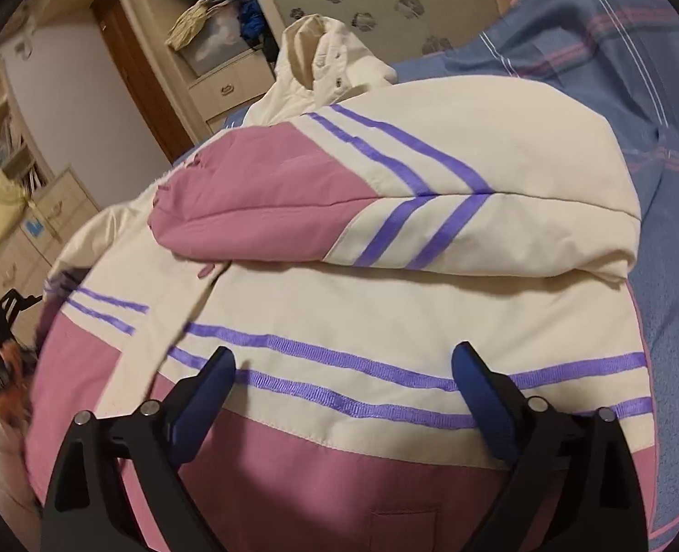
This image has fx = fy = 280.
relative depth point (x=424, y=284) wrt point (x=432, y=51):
-57.2 cm
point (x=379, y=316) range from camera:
12.3 cm
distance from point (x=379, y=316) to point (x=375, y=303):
0.7 cm
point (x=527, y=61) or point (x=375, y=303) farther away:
point (x=527, y=61)
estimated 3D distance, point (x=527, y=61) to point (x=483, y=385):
62.8 cm
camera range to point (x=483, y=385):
7.7 cm
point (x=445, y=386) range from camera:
9.5 cm
